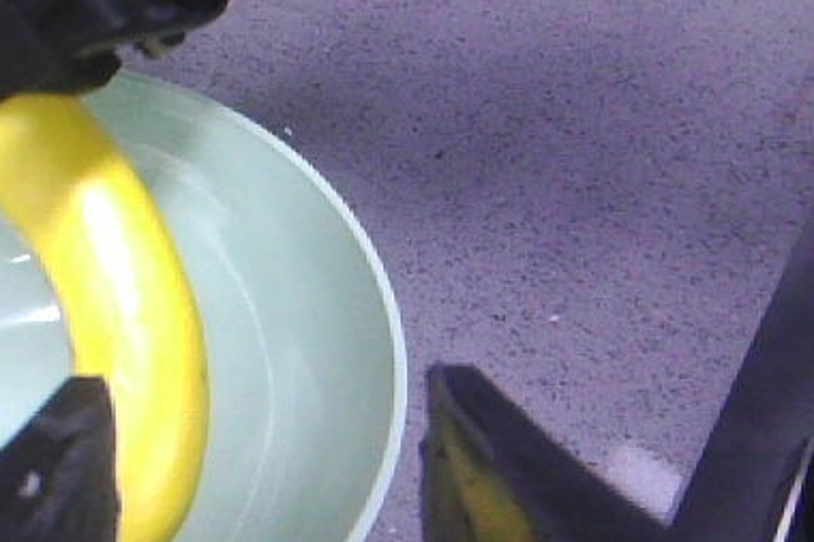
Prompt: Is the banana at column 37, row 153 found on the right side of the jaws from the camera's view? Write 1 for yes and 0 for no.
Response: 0

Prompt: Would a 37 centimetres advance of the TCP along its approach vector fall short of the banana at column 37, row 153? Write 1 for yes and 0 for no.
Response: 0

